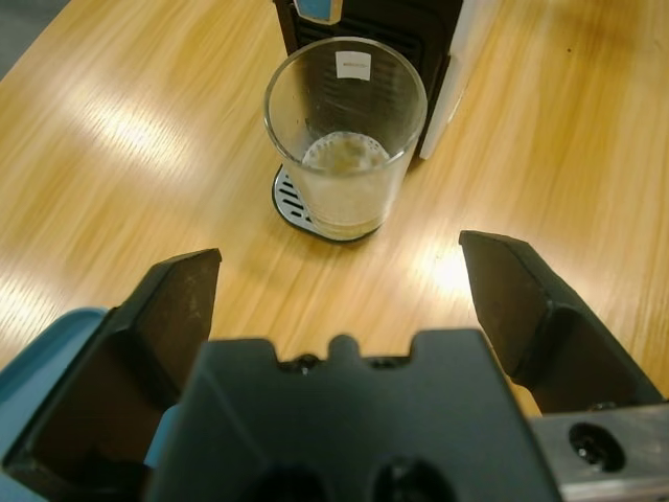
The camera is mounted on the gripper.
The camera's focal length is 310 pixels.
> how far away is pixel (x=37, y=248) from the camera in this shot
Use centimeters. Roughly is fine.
About 24 cm.
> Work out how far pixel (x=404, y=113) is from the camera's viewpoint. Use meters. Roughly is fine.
About 0.15 m.
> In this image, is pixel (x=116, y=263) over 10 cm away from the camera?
Yes.
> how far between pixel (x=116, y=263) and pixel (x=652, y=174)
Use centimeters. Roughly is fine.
About 43 cm.
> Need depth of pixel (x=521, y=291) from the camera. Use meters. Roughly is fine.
About 0.08 m.
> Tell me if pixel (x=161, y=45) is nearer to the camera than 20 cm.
No.
